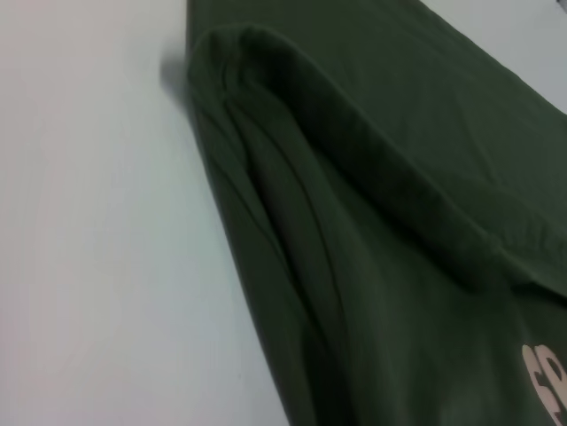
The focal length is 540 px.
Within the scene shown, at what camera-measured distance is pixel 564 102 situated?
2.195ft

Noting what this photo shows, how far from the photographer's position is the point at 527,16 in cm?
78.5

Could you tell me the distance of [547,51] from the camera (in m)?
0.74
